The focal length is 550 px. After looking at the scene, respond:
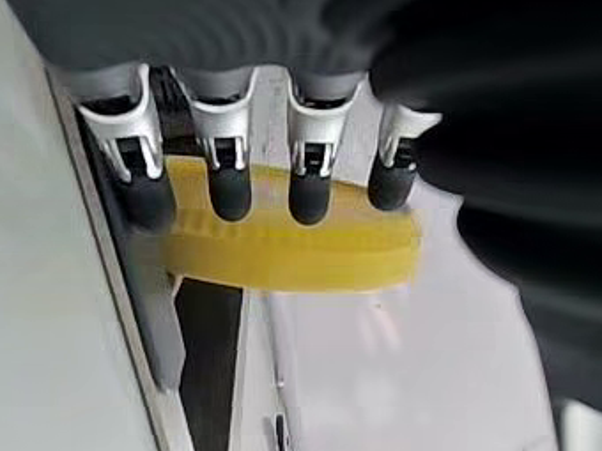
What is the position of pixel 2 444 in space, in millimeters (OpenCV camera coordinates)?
(-70, 51, 125)

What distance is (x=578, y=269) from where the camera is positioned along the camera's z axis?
0.219ft

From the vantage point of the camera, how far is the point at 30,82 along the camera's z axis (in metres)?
0.113

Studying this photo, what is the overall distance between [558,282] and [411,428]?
76.7cm

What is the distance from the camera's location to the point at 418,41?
6.5cm

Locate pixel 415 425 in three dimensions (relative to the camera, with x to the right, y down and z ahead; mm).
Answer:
(164, 288, 766)

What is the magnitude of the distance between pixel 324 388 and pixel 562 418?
2.240ft

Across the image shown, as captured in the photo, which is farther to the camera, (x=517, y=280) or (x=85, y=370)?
(x=85, y=370)

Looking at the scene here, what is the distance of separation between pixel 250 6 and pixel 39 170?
6.7 cm

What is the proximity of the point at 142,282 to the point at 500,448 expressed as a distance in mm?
788

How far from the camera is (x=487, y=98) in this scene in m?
0.063

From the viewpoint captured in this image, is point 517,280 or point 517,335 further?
point 517,335

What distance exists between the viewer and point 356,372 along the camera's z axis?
0.735 metres

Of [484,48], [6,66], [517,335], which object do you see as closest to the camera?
[484,48]

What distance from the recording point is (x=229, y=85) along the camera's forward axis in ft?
0.406

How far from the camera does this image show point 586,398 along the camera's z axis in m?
0.080

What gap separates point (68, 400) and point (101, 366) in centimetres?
1.1

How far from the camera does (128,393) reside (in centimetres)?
13.4

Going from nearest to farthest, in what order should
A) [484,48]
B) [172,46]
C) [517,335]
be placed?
1. [484,48]
2. [172,46]
3. [517,335]

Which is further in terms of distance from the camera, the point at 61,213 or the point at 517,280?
the point at 61,213

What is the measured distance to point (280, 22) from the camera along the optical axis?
74 millimetres

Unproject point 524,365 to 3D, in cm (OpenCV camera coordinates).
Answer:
(30.7, 19.2, 73.9)
